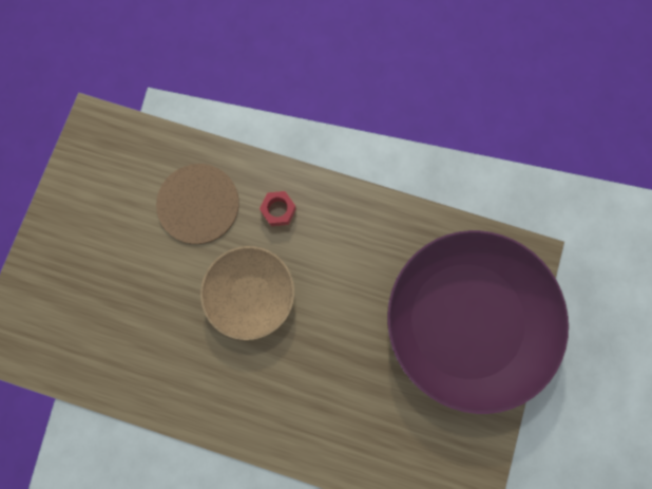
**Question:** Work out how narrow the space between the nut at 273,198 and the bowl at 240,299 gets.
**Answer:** 2.9cm

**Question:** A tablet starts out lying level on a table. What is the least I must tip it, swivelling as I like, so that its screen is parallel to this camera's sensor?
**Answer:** 10°

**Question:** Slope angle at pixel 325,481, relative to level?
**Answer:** 0°

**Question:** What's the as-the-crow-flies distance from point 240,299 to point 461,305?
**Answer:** 22.4cm

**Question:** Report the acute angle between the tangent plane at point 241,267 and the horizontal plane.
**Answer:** 36°

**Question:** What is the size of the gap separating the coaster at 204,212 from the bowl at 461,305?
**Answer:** 17.8cm

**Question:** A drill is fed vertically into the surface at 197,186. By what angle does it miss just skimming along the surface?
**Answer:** 90°

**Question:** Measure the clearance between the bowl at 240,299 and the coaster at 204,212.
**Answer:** 3.0cm

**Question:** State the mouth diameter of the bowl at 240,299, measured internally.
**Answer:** 8.7cm

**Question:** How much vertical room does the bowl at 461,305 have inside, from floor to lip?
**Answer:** 3.8cm

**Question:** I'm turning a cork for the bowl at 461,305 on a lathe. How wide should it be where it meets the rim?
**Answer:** 16.5cm

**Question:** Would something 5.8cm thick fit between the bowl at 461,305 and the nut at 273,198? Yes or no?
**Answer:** yes

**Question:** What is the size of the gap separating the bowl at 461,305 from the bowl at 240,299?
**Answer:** 9.1cm

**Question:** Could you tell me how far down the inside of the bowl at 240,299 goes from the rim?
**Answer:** 2.4cm

